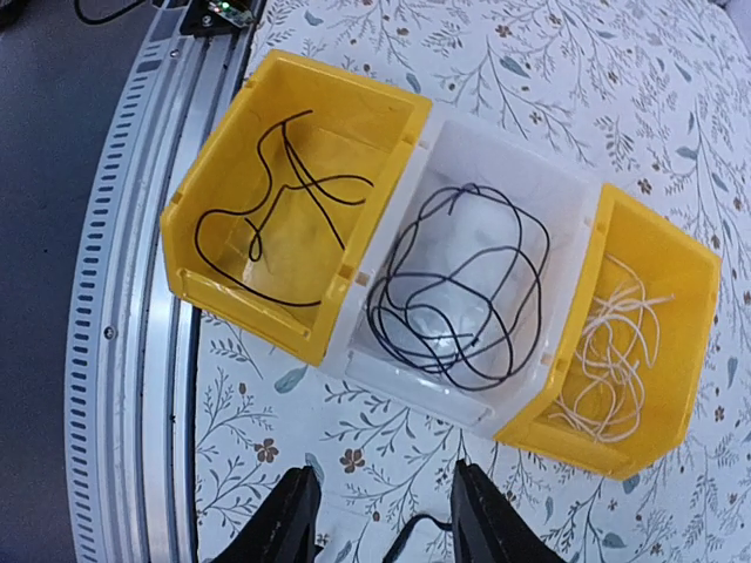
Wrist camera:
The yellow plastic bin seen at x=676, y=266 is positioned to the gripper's right.
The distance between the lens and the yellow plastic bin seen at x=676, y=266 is 24.4 centimetres.
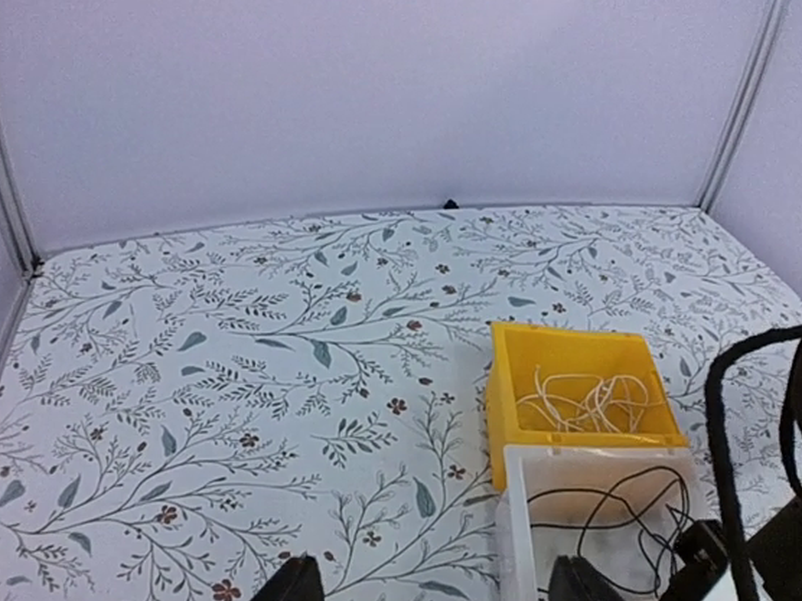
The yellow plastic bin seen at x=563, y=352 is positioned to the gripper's right.
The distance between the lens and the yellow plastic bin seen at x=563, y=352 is 40.5 centimetres.
